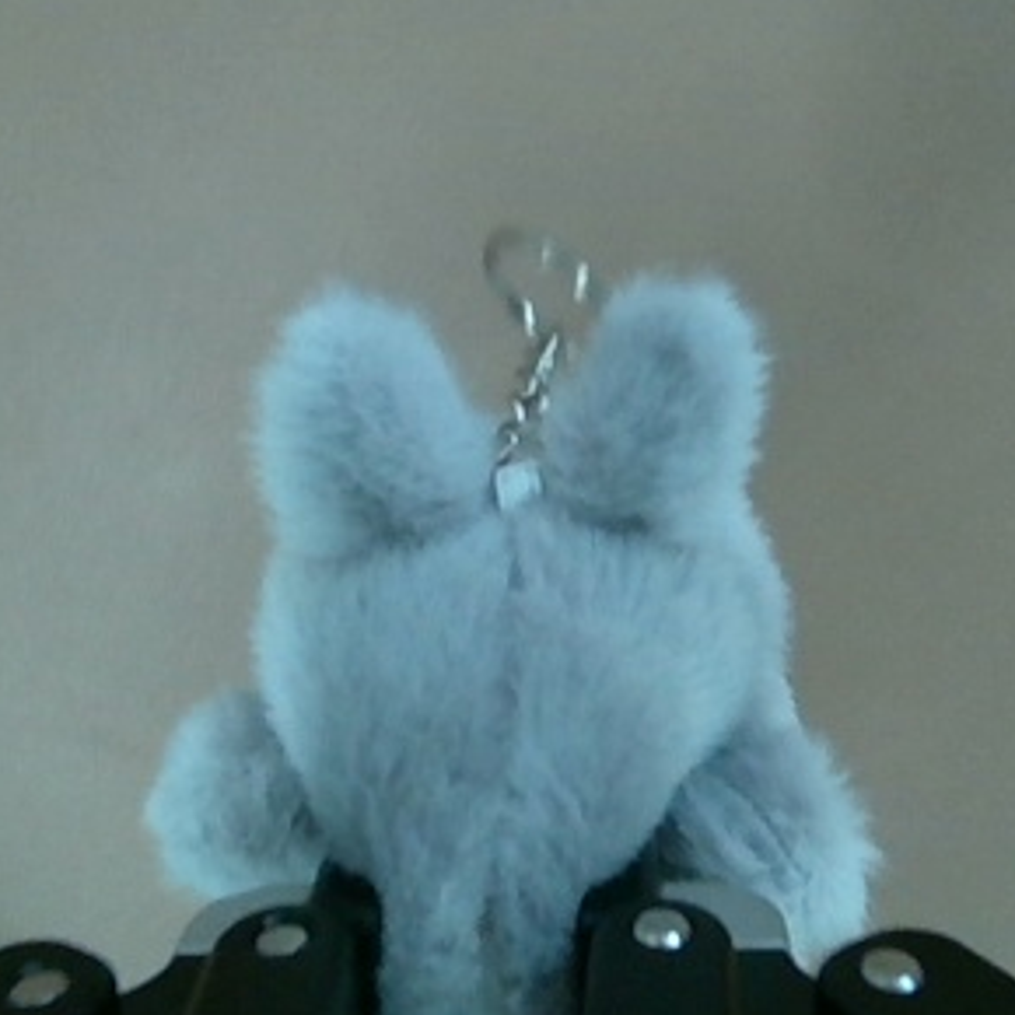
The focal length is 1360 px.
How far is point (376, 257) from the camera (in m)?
0.341
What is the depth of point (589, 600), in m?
0.145
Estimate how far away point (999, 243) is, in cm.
32.3
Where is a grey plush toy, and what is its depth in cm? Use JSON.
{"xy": [533, 691], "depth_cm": 13.9}
